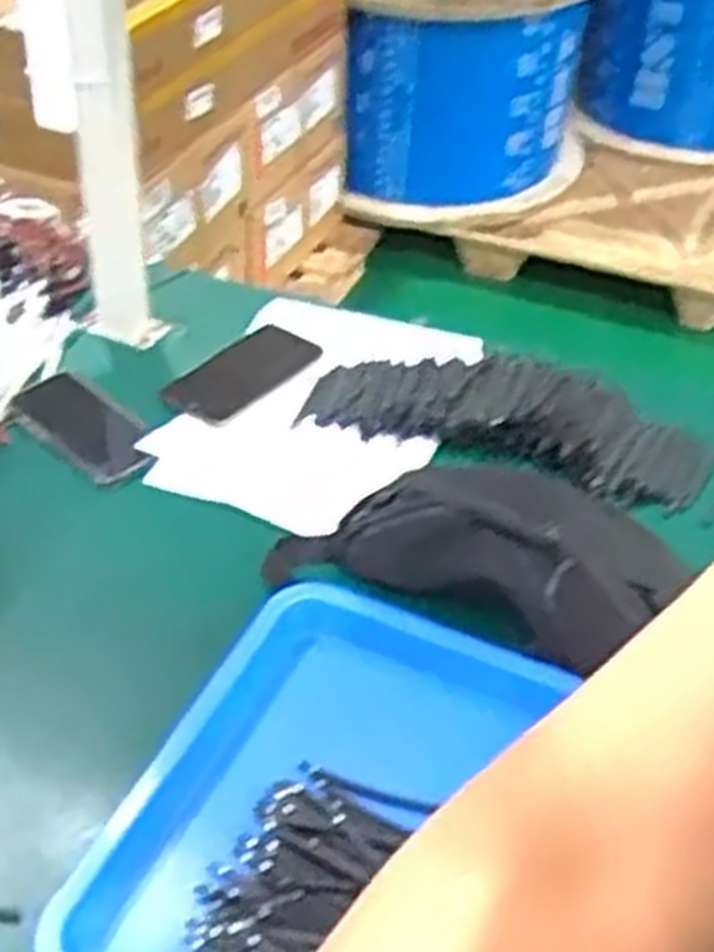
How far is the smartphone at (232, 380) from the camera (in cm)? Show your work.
Edge pixels: (179, 412), (297, 336)
Physical size across the view ≈ 13.1 cm
Size in pixels = √((297 − 179)² + (412 − 336)²) = 140 px
Focal length ≈ 1160 px
Depth = focal length × physical size ÷ size in pixels = 1160 × 13.1 ÷ 140 = 108.5 cm
